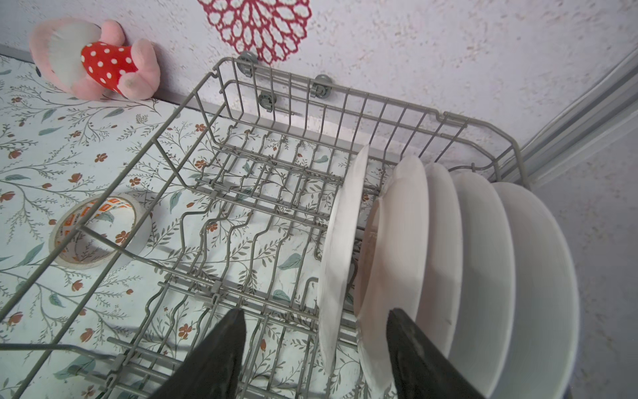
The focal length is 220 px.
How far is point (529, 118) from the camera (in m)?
0.322
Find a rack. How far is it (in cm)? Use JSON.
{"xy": [302, 125], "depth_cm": 40.0}
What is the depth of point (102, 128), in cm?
36.9
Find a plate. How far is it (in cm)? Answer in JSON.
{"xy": [541, 358], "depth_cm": 11.5}
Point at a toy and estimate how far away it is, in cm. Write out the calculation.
Position in the image: (80, 56)
Edges: (94, 24), (94, 99)
Apparent span = 99 - 24 = 75 px
Physical span ≈ 11.9 cm
Distance from the camera = focal length × physical span / apparent span = 220 × 11.9 / 75 = 34.9 cm
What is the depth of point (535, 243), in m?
0.131
